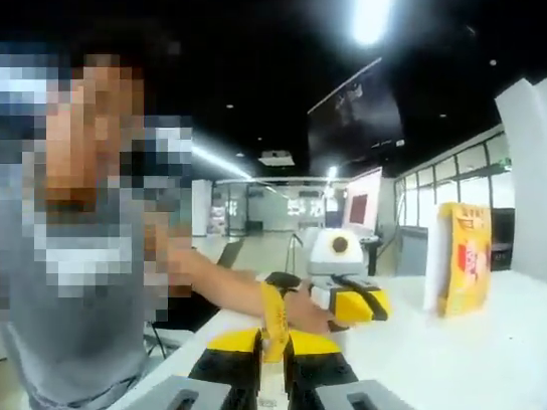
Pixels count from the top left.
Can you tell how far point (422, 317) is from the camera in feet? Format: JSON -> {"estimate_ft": 1}
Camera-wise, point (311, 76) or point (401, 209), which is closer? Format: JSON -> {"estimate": "point (311, 76)"}
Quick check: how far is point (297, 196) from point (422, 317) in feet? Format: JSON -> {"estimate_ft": 15}
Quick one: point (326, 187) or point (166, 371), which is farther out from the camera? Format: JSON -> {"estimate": "point (326, 187)"}
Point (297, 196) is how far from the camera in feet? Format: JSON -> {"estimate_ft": 16}
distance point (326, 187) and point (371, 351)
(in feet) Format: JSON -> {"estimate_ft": 16}
